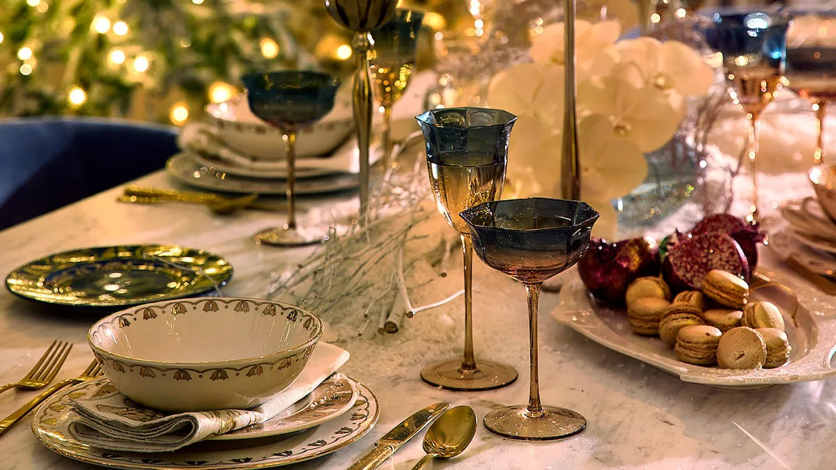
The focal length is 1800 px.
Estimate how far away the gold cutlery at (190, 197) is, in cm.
206.6
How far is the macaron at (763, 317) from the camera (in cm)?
146.9
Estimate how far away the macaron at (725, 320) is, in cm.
148.6
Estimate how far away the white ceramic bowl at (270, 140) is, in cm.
212.2
